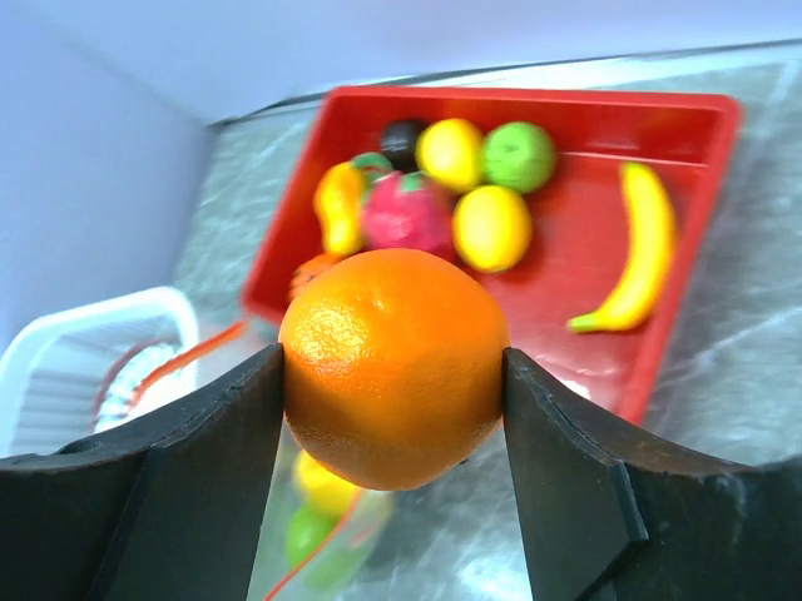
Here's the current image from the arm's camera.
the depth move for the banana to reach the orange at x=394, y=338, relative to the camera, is closer
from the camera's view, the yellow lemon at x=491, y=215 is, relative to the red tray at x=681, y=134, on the left.
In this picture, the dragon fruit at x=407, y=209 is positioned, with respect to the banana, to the left.
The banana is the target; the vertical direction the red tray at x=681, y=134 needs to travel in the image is down.
